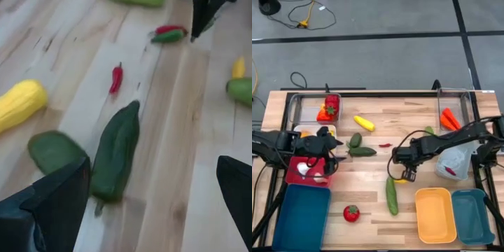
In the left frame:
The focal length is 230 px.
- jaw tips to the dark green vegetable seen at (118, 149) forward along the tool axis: 12.6 cm
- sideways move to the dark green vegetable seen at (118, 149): left by 2.7 cm
